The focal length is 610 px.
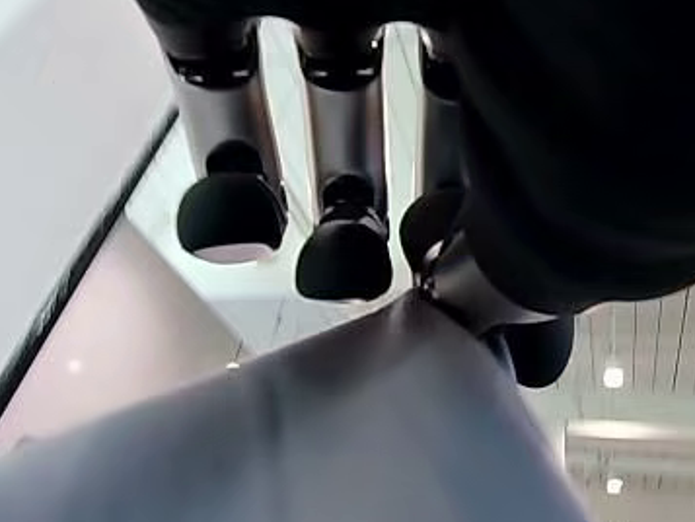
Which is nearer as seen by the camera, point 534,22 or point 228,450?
point 534,22

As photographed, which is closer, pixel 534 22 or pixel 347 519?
pixel 534 22

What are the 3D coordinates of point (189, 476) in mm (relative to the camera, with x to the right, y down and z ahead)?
(-25, 34, 98)

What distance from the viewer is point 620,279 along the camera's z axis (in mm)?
75

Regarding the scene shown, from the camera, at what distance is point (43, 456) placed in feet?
0.35

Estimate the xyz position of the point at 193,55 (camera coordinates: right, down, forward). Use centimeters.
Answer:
(-2.6, -3.5, 11.7)

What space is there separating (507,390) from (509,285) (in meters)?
0.02

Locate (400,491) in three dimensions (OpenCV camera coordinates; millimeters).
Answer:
(8, 35, 89)

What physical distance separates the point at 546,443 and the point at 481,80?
0.06 m

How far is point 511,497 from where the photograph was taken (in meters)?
0.09

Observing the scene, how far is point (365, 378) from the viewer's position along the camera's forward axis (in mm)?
104

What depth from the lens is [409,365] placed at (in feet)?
0.34

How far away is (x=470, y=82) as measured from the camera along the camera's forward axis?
0.229ft

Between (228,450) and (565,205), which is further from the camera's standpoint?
(228,450)

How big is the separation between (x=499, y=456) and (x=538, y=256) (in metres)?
0.03

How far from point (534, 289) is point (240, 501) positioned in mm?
55

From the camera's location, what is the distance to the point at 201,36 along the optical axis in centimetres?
11.1

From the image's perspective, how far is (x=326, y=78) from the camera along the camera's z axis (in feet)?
0.40

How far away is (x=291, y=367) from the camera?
0.360 ft

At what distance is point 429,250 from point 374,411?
37mm
